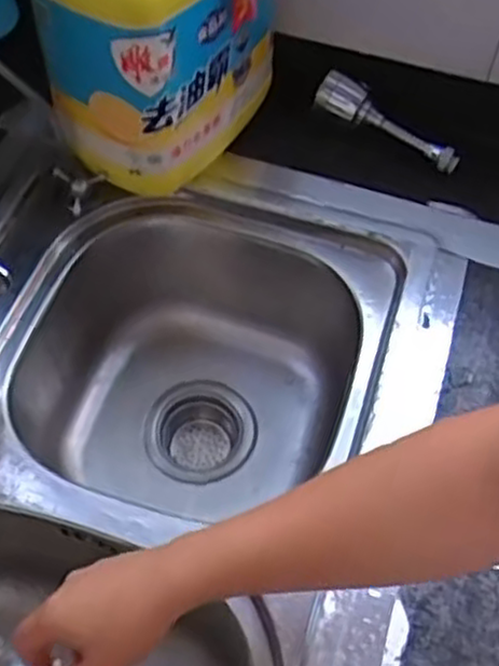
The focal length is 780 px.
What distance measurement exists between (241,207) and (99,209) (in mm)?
130

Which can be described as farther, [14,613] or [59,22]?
[14,613]

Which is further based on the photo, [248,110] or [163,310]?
[163,310]

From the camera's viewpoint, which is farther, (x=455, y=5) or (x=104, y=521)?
(x=455, y=5)

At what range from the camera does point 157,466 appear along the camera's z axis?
30.71 inches

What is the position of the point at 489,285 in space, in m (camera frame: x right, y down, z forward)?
(0.215, -0.043, 0.685)

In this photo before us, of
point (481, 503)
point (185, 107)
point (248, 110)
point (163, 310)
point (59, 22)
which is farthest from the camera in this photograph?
point (163, 310)

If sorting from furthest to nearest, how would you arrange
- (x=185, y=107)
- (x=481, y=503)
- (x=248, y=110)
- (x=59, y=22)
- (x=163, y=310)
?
(x=163, y=310) > (x=248, y=110) > (x=185, y=107) > (x=59, y=22) > (x=481, y=503)

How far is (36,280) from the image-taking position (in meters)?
0.70

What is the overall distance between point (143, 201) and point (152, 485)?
0.28m

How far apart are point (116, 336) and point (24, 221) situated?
163 mm

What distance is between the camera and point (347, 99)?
753 mm

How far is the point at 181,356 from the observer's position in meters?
0.84

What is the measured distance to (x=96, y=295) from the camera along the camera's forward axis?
798 millimetres

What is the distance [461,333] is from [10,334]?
0.38 meters

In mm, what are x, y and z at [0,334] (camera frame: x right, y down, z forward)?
(-203, 0, 654)

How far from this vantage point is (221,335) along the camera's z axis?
0.83m

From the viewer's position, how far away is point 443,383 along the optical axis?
2.048 ft

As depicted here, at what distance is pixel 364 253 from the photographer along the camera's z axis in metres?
0.72

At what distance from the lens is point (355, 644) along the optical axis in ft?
1.71

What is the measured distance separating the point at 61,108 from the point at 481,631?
511mm

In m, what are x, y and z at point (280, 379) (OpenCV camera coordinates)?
(0.033, 0.048, 0.820)

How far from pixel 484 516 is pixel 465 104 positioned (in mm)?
493
